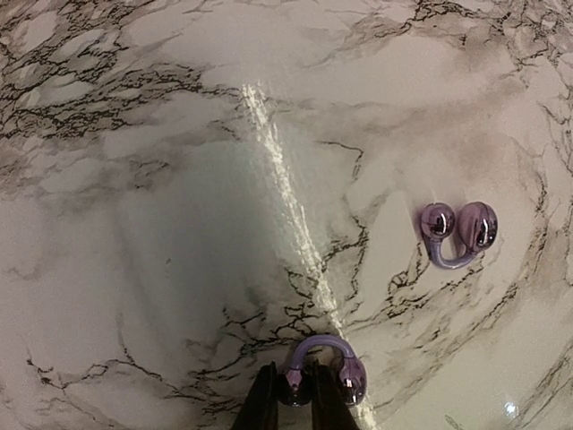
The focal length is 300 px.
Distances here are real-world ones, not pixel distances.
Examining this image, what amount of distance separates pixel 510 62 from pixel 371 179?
109 millimetres

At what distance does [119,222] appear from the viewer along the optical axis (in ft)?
0.298

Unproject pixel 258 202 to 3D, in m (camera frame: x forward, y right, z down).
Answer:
(0.097, -0.011, -0.006)

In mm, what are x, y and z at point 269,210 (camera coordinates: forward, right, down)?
(97, -7, -3)

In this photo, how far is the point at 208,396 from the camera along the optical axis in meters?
0.093

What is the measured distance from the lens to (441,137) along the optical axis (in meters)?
0.105

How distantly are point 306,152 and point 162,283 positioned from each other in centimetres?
6.5

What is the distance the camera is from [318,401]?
70 millimetres

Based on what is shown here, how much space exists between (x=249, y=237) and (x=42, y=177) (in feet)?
0.276

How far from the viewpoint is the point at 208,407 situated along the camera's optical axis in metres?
0.093

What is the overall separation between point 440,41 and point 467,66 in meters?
0.017

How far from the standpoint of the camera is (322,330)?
0.099 meters

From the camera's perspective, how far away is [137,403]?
9.0 cm

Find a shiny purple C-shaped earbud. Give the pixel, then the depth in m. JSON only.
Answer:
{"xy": [352, 381], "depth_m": 0.090}

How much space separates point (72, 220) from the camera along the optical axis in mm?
88
